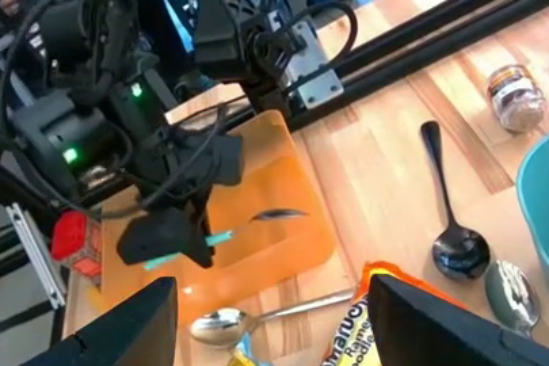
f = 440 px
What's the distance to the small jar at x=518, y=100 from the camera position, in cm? 40.1 cm.
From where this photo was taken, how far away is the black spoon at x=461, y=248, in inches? 14.6 in.
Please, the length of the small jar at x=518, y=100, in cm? 6.5 cm.
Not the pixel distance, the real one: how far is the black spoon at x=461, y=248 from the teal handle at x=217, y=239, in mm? 235 mm.
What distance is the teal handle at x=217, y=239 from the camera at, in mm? 474 mm.
